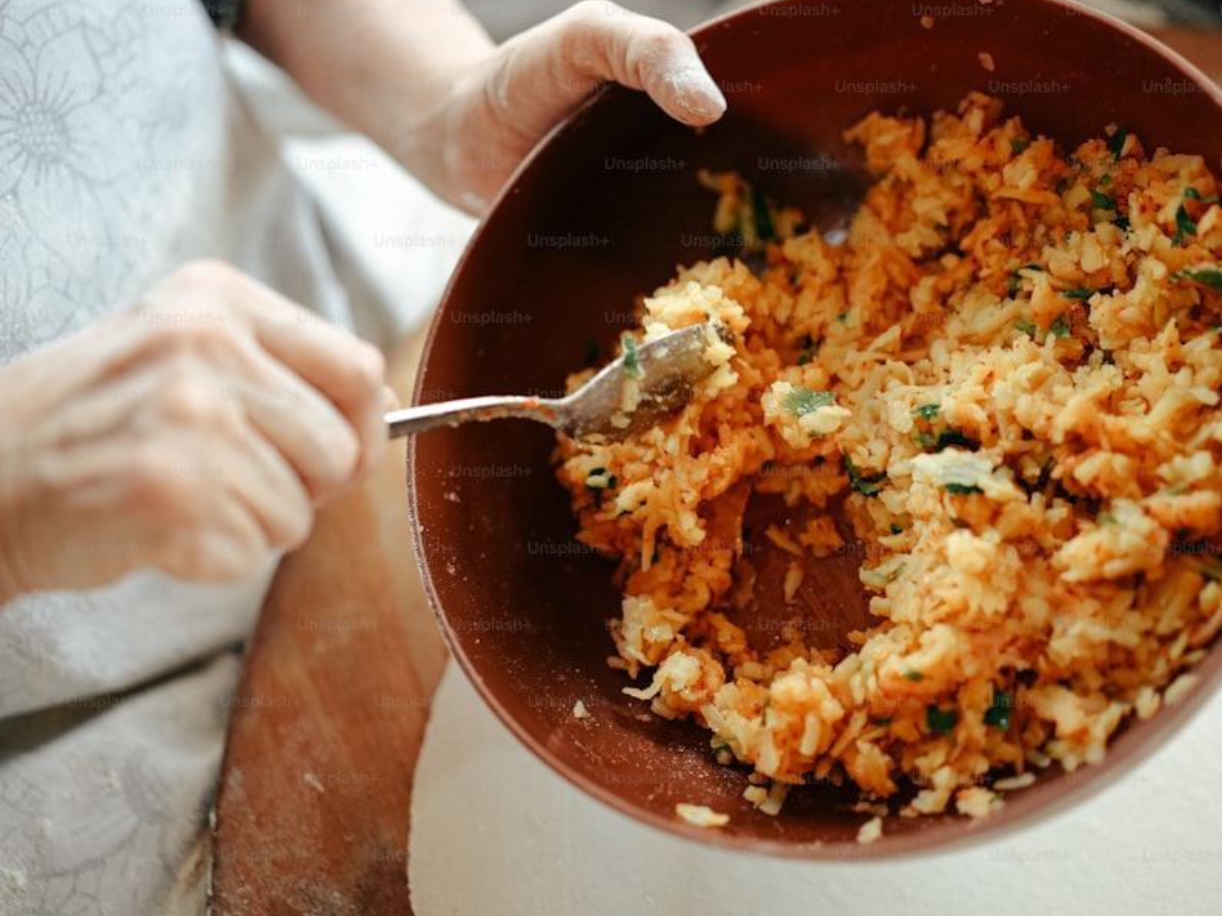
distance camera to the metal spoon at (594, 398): 40 centimetres.
